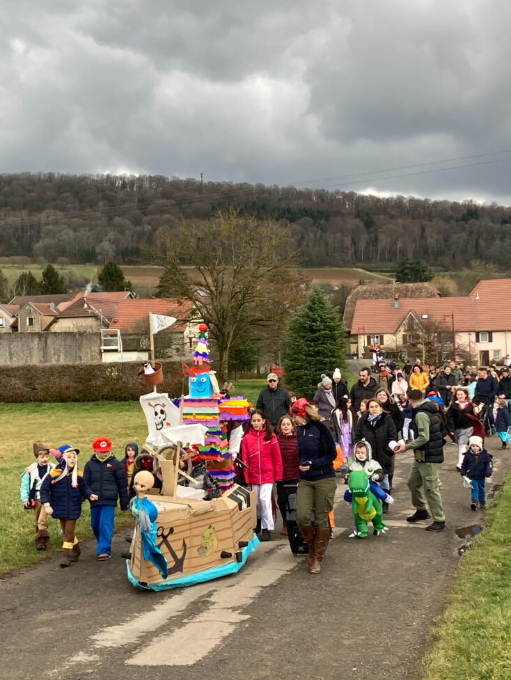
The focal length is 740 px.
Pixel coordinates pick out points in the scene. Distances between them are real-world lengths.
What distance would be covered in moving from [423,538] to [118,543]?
4.50 meters

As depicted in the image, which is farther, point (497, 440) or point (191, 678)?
point (497, 440)

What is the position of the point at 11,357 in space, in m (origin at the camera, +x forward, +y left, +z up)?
(43.58, 14.35, -1.02)

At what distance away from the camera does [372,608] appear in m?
7.49

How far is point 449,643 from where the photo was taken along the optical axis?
251 inches

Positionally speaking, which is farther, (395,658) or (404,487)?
(404,487)

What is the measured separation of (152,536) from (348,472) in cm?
355

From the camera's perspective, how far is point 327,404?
16.3 metres

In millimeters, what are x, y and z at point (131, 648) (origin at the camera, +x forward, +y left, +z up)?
(6610, 1101, -2748)

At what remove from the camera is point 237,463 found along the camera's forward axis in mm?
11469

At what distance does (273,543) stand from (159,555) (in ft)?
8.95

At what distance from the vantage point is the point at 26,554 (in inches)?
416

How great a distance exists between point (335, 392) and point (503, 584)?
356 inches

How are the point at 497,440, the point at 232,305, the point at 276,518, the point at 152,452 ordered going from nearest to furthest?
the point at 152,452 → the point at 276,518 → the point at 497,440 → the point at 232,305

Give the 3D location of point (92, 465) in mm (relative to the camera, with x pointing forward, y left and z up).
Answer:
(9958, 2192, -1683)

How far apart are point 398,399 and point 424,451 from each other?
8.34 m

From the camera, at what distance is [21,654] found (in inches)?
263

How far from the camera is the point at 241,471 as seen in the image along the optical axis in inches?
452

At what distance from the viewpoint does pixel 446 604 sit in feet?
24.8

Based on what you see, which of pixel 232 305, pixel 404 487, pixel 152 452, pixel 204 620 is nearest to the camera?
pixel 204 620

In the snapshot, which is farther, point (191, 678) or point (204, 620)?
point (204, 620)

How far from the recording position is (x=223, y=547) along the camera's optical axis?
8.79m

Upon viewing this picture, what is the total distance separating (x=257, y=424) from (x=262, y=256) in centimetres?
2922
